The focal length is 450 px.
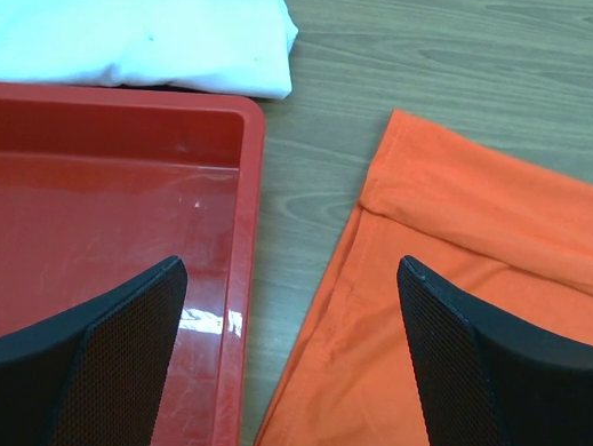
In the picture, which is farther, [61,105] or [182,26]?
[182,26]

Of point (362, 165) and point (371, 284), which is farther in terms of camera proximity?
point (362, 165)

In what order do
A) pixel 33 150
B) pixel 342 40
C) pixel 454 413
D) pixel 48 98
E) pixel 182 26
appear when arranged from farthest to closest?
pixel 342 40 > pixel 33 150 > pixel 182 26 > pixel 48 98 > pixel 454 413

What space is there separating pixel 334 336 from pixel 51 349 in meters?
0.260

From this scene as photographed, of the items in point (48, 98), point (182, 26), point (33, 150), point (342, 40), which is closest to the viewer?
point (48, 98)

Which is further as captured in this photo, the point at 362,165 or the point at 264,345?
the point at 362,165

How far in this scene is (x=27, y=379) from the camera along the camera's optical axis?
0.069m

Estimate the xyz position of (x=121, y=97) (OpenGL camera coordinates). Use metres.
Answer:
(-0.115, 0.082, -0.293)

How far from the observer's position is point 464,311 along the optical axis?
0.310 feet

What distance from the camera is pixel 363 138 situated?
37.6 centimetres

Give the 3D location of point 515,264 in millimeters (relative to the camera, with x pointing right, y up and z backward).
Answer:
(166, -32, -334)

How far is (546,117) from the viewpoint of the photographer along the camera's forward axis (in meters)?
0.387

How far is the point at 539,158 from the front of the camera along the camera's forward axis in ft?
1.228

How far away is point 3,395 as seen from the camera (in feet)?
0.210

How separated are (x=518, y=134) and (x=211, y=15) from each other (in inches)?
10.75

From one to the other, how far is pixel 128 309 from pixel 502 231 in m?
0.308

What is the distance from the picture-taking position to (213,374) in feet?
1.014

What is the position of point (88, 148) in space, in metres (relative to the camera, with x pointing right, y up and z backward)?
(-0.160, 0.058, -0.345)

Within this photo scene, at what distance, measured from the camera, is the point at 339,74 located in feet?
1.299

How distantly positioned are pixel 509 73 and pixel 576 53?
0.247ft

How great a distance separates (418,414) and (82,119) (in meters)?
0.308

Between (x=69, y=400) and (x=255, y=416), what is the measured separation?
0.812 feet

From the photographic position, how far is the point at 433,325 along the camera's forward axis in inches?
4.25
